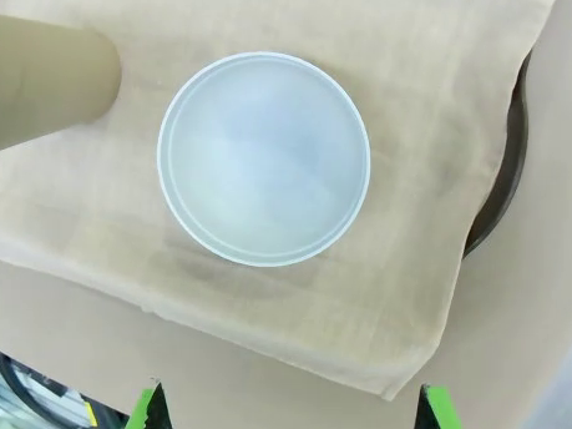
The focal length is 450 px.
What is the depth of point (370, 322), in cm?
29.4
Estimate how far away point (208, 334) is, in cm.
34.7
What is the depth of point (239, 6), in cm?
24.6
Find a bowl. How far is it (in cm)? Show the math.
Position in the image: (263, 146)
Opposite edges: (263, 53), (263, 266)
Size in the image = 266 − 53 = 213 px
Real size ≈ 11.5 cm
Depth = focal length × real size ÷ size in the image = 450 × 11.5 ÷ 213 = 24.3 cm
